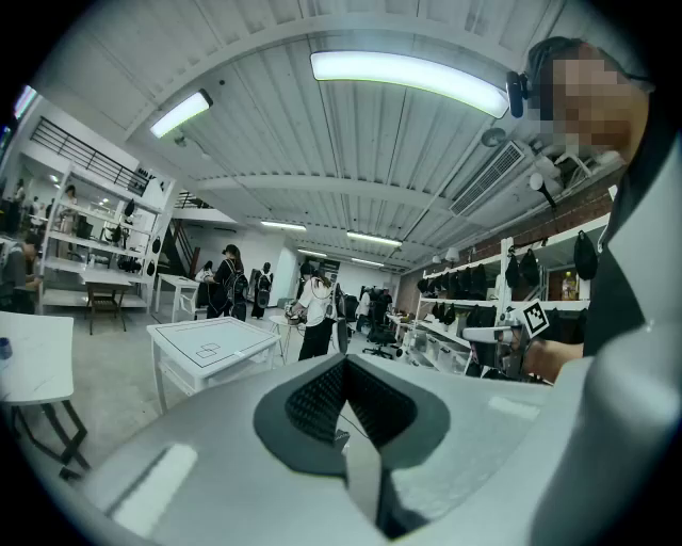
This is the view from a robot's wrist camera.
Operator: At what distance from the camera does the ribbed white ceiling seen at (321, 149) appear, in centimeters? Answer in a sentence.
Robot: The range from the camera to the ribbed white ceiling seen at (321, 149) is 170.8 cm.
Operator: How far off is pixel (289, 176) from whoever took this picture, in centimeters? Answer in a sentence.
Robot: The distance from the camera to pixel (289, 176) is 229.3 cm.
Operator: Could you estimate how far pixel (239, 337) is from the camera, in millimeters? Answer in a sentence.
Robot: Looking through the camera, pixel (239, 337) is about 999 mm away.
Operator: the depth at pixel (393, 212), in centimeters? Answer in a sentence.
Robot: The z-distance from the camera to pixel (393, 212) is 286.8 cm.
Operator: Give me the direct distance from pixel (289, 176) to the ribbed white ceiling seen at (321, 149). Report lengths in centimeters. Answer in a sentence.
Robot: Measured point to point, pixel (289, 176) and the ribbed white ceiling seen at (321, 149) are 83.2 cm apart.
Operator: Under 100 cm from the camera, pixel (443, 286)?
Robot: No.
